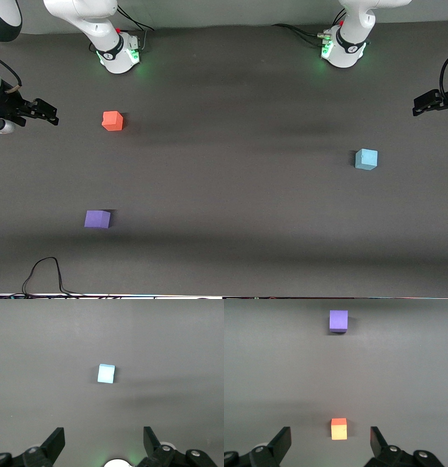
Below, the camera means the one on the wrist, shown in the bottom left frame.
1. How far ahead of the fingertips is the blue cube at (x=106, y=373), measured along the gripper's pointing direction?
359mm
